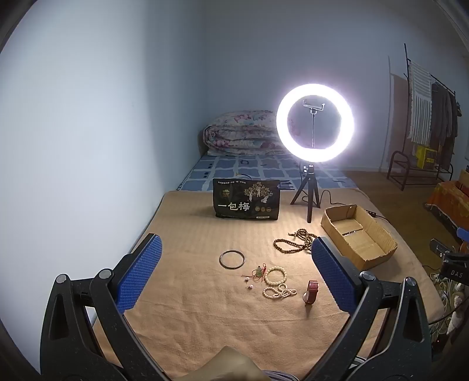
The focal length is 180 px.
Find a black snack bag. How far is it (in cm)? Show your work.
Pixel: (247, 199)
Endpoints: (212, 197), (279, 200)
Size in the image = sqrt((279 - 212)**2 + (200 - 197)**2) = 67 px
True size ~ 23.3 cm
Depth = focal length * true size / size in the image = 180 * 23.3 / 67 = 62.6 cm
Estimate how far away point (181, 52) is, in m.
0.83
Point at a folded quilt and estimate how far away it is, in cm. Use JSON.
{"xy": [243, 133], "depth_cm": 130.4}
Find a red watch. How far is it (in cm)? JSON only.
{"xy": [311, 291], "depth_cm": 31.3}
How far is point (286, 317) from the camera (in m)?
0.30
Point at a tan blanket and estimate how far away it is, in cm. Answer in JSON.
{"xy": [190, 316], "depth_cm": 31.6}
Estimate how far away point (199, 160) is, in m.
1.32
